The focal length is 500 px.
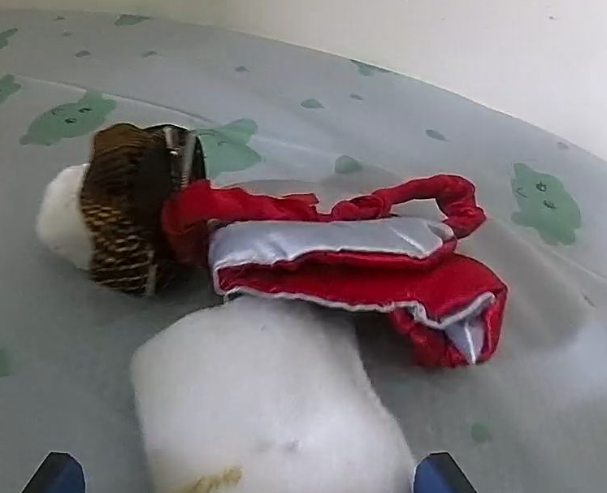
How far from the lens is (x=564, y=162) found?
29.2 centimetres

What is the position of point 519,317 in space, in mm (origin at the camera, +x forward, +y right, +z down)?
(193, 90, 26)

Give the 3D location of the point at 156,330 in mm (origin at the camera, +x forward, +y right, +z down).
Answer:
(163, -50, 28)

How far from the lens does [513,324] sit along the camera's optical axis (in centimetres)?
18.9

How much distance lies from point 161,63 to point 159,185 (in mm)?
214

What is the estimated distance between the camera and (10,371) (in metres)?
0.141

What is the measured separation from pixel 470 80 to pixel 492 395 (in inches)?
9.24

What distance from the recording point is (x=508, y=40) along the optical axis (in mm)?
291

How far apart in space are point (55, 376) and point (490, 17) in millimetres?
315

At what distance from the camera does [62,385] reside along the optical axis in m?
0.141

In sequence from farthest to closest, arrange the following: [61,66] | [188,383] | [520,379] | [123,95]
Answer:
[61,66] > [123,95] > [520,379] > [188,383]

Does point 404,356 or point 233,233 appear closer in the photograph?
point 233,233

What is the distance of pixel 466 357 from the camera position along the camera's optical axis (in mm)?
148

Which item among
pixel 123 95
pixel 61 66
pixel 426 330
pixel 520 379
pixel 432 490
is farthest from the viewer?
pixel 61 66

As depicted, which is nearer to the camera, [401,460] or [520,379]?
[401,460]

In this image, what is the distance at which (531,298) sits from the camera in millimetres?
202

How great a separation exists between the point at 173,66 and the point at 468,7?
0.661ft

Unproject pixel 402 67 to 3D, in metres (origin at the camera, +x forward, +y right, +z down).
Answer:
(0.339, 0.072, -0.129)

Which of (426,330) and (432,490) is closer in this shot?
(432,490)

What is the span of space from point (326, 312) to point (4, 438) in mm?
105

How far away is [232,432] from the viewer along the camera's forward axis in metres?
0.111

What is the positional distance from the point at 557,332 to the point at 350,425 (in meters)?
0.121

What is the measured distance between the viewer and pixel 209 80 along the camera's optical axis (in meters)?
0.313
